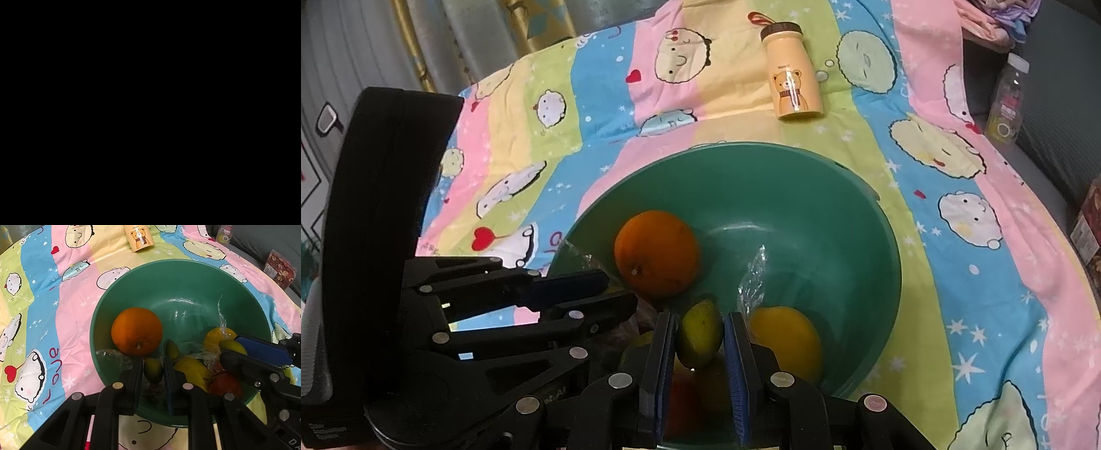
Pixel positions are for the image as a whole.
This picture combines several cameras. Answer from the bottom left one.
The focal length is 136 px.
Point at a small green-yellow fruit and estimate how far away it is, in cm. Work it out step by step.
Pixel: (153, 372)
Opposite edges: (153, 357), (153, 384)
Apparent size = 384 - 357 = 27 px
True size ≈ 2.3 cm
Depth = focal length × true size / apparent size = 136 × 2.3 / 27 = 11.6 cm
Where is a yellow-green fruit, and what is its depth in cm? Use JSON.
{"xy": [231, 346], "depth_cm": 10.1}
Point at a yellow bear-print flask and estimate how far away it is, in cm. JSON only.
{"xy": [137, 231], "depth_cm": 30.8}
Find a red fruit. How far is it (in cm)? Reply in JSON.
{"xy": [226, 385], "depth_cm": 10.0}
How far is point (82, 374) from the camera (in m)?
0.177
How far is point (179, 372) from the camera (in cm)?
9.6
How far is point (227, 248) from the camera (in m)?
0.429
